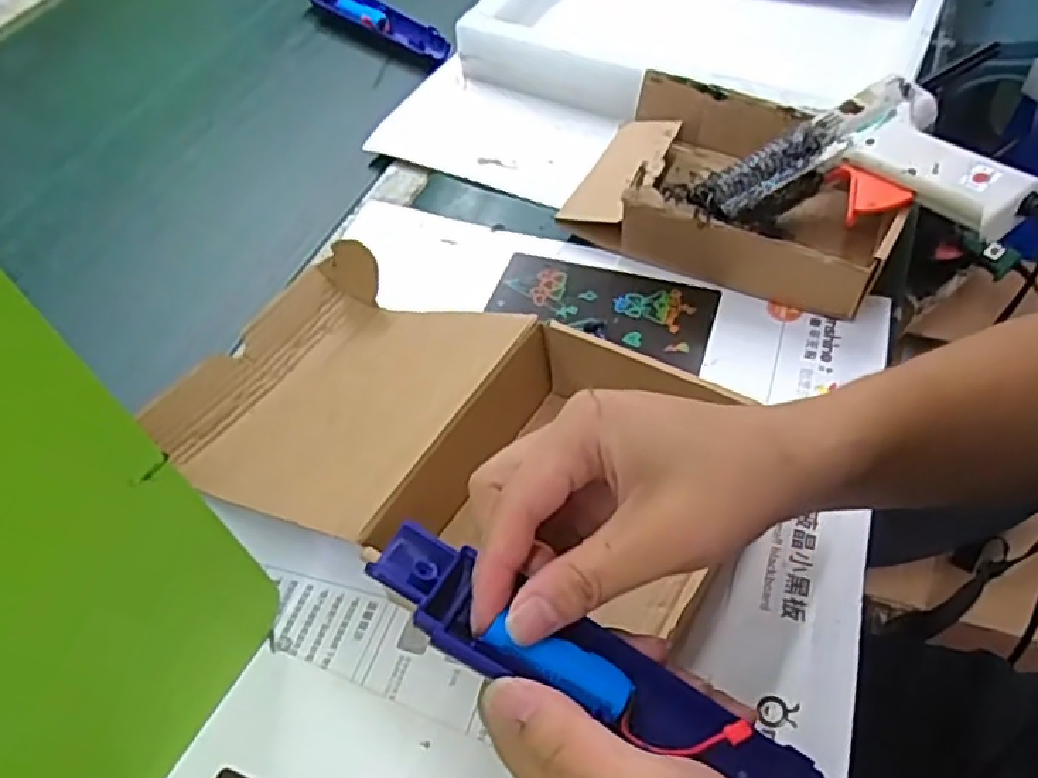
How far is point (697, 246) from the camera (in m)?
0.538
